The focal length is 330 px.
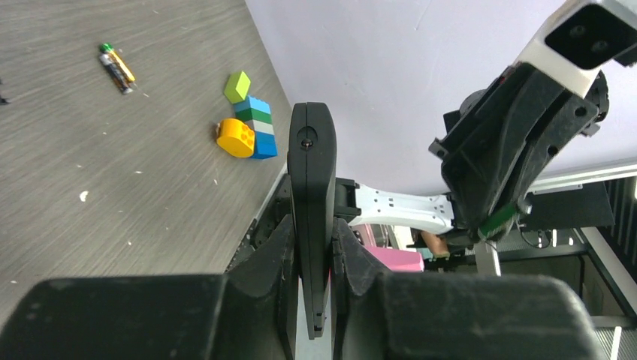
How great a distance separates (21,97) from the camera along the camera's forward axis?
26.1 centimetres

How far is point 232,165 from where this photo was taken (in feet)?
1.669

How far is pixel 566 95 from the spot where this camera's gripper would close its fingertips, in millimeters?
208

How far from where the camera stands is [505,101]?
241 mm

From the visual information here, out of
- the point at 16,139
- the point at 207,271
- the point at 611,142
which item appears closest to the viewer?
the point at 16,139

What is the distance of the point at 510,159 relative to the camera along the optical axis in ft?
0.713

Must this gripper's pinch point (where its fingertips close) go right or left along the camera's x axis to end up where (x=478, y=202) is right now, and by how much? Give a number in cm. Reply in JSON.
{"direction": "right", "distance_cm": 11.1}

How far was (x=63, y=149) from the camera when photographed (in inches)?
11.14

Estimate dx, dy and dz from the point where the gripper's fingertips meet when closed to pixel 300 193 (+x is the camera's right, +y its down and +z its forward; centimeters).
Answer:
(-0.2, -1.5, -6.1)

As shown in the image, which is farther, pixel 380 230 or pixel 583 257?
pixel 583 257

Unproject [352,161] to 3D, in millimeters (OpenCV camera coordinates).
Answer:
(90, -51, 856)

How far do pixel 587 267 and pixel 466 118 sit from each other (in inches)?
214.44

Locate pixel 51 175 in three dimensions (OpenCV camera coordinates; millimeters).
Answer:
(-225, -4, 270)

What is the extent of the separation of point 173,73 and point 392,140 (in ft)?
1.749

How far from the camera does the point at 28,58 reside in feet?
0.890

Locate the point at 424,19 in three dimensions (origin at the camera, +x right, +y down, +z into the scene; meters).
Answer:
(0.211, -0.321, 0.641)

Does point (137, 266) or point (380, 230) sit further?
point (380, 230)

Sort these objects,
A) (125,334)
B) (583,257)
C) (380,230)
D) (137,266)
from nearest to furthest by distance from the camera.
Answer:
(125,334)
(137,266)
(380,230)
(583,257)

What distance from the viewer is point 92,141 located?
1.009ft

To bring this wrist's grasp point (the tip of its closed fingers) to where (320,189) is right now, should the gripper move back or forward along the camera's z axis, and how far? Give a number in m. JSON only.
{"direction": "back", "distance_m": 0.062}

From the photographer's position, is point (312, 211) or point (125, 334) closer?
point (125, 334)

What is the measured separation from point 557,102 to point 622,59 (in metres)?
0.055

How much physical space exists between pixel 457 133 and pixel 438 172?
59.5 cm

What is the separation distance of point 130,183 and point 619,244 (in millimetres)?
5087

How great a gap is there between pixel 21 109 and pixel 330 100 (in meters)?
0.590

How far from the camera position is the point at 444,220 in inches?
22.35

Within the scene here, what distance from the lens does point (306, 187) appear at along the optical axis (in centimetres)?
8.7
